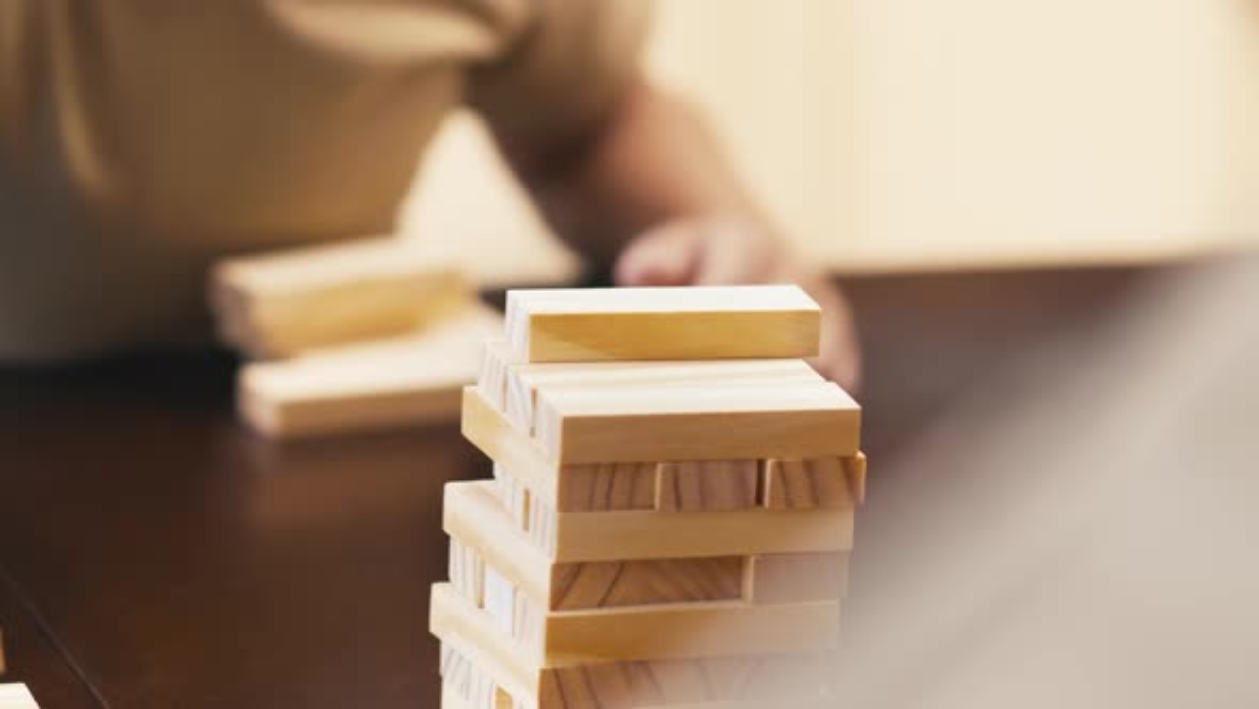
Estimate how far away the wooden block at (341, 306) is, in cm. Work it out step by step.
Edge pixels: (214, 314), (469, 276)
Real size ≈ 8.7 cm
Size in the image = √((469 - 214)² + (314 - 276)²) = 258 px
Focal length ≈ 3850 px
Depth = focal length · real size / size in the image = 3850 · 8.7 / 258 = 129.8 cm
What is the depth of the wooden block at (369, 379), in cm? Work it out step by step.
Edge pixels: (237, 402), (499, 333)
Real size ≈ 8.9 cm
Size in the image = √((499 - 237)² + (402 - 333)²) = 271 px
Depth = focal length · real size / size in the image = 3850 · 8.9 / 271 = 126.4 cm
